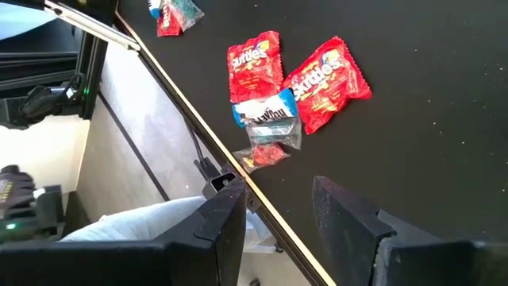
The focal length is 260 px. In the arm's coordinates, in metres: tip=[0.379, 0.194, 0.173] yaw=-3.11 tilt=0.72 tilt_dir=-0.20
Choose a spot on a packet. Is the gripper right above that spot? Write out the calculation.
Packet: pixel (327, 82)
Going straight down, the gripper lands at: (391, 135)
Error right in the image: about -0.060 m
Error up in the image: about 0.049 m
Image right, in the arm's axes = (cos(yaw), sin(yaw)) = (cos(-3.11), sin(-3.11)) = (-1.000, -0.032)
Image up, in the arm's axes = (-sin(yaw), cos(yaw)) = (0.032, -1.000)
Move = error right * image right + error up * image up = -0.060 * (-1.000, -0.032) + 0.049 * (0.032, -1.000) = (0.062, -0.047) m
Goal = tip + move = (0.379, 0.194) + (0.062, -0.047) = (0.441, 0.147) m
Distance to move = sqrt(0.062^2 + (-0.047)^2) = 0.078 m
Lined up (within 0.02 m)? 0.078 >= 0.02, so no
